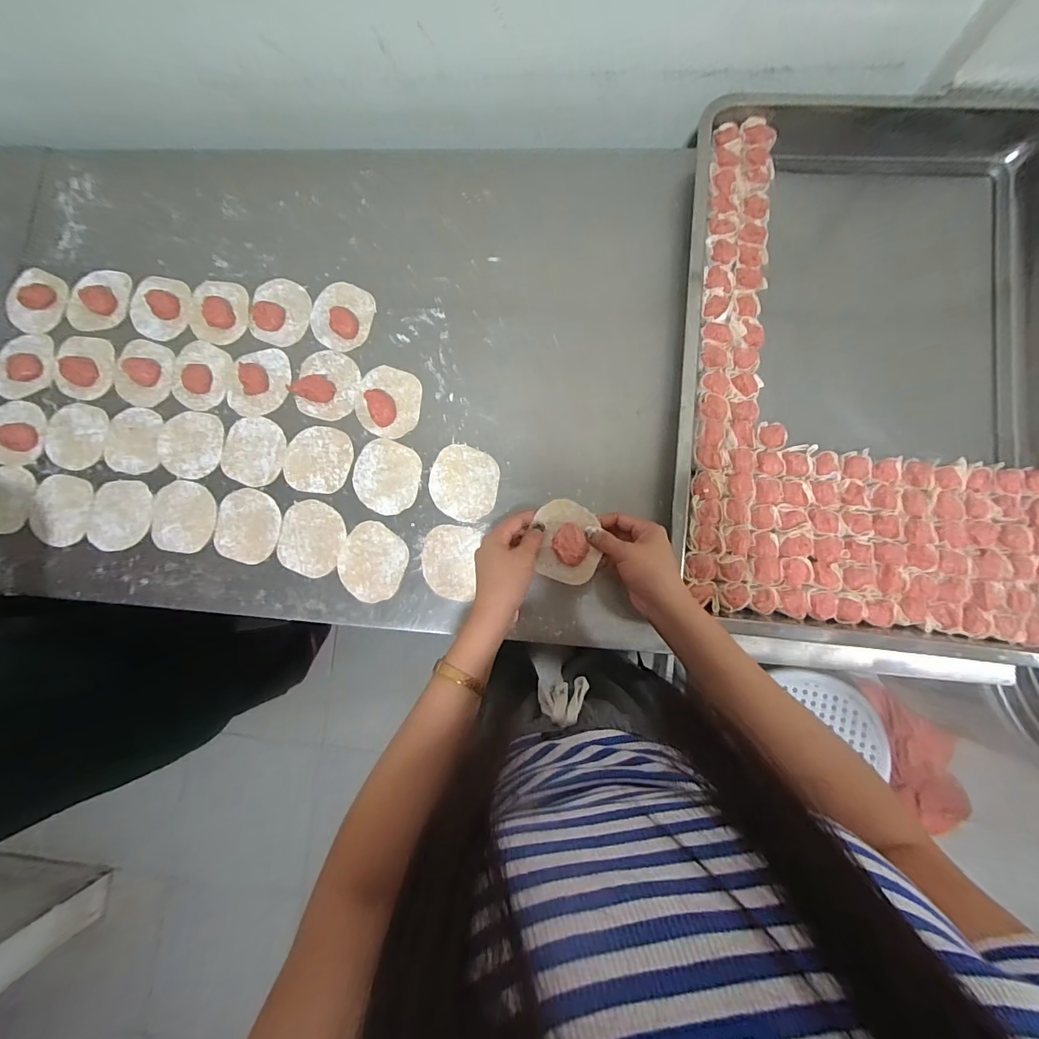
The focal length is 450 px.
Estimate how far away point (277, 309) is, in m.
0.561
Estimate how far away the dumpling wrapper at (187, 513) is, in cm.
55.3
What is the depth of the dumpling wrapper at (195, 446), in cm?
56.2
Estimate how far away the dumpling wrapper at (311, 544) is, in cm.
54.0
